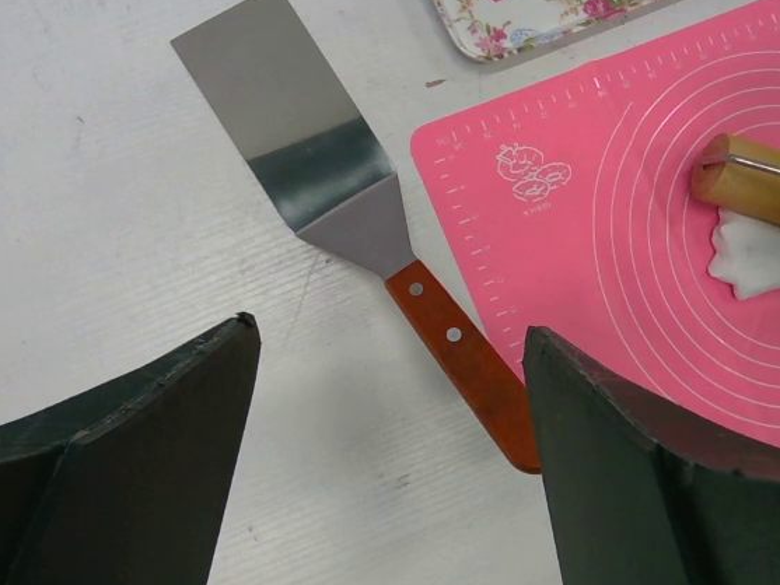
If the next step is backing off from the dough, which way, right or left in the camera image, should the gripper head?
Left
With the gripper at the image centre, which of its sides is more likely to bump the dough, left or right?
Right
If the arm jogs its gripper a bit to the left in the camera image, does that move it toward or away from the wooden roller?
Away from
